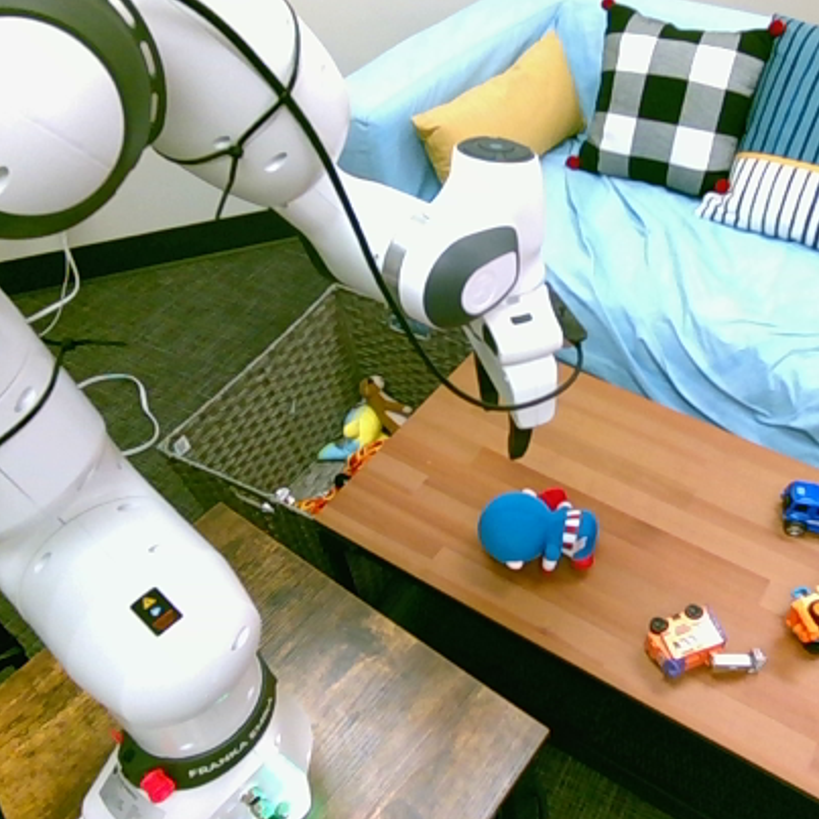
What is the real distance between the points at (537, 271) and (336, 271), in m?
0.186
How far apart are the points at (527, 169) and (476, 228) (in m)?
0.070
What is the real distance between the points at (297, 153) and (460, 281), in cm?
22.1
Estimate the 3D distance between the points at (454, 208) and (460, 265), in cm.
5.3
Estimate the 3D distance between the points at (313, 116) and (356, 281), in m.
0.256
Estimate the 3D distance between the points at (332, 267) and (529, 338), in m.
0.188
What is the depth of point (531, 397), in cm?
77.8
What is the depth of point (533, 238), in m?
0.722
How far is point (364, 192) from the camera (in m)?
0.695
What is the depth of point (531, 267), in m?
0.749
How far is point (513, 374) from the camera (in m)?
0.762
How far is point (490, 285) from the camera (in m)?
0.675
